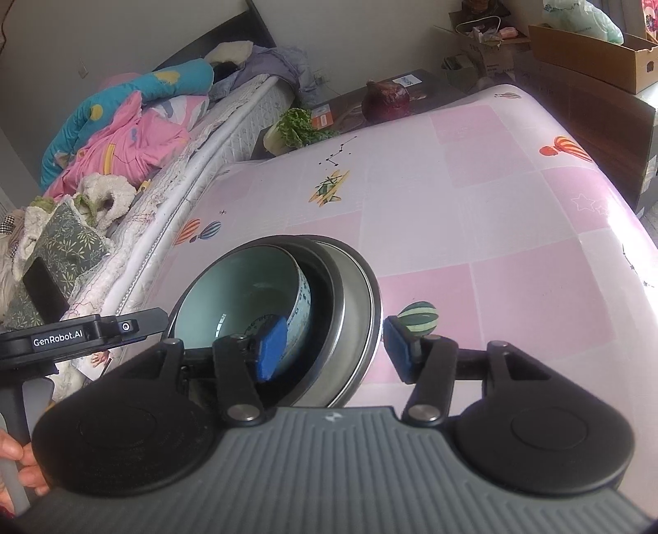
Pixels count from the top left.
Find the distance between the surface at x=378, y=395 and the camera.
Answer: Approx. 199mm.
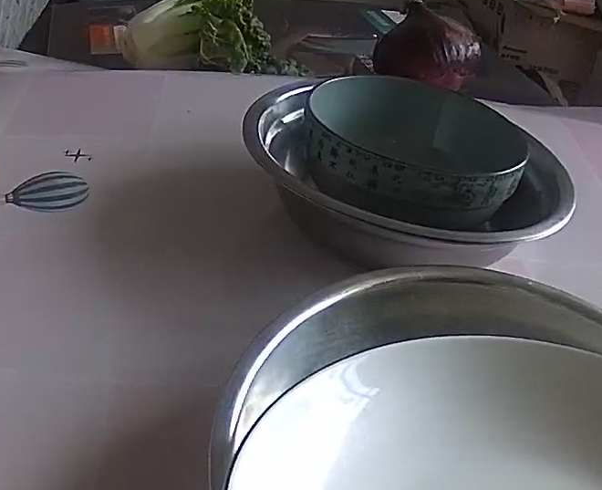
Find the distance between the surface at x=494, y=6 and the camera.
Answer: Approx. 1658mm.
